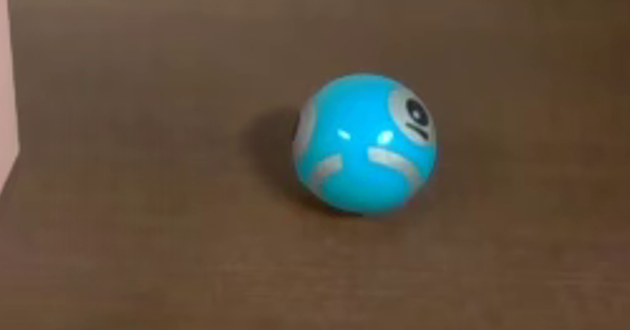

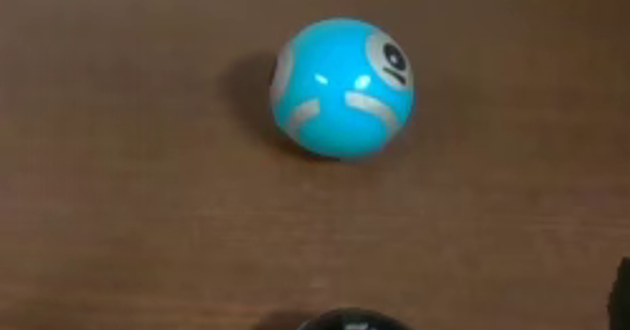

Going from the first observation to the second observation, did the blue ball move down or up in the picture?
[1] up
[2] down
1
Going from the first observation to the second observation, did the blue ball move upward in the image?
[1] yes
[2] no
1
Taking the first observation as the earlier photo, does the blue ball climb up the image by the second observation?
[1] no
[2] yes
2
